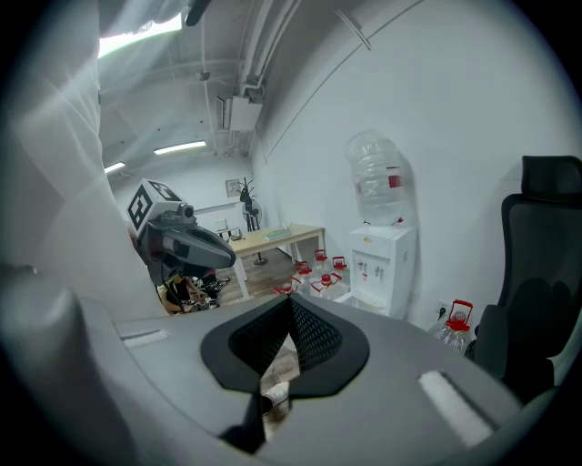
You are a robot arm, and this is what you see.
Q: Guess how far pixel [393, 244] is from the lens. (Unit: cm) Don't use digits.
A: Fifty-two centimetres.
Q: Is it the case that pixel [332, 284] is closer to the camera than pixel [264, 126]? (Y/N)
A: Y.
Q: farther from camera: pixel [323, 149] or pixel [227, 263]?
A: Pixel [323, 149].
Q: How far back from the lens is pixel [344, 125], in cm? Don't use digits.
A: Ninety centimetres.
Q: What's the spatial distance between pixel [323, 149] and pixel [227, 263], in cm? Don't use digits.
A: One hundred thirty-six centimetres.
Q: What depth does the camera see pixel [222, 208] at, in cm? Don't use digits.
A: Four hundred ten centimetres.
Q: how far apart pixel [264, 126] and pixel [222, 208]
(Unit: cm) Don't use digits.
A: Two hundred seventy-three centimetres.
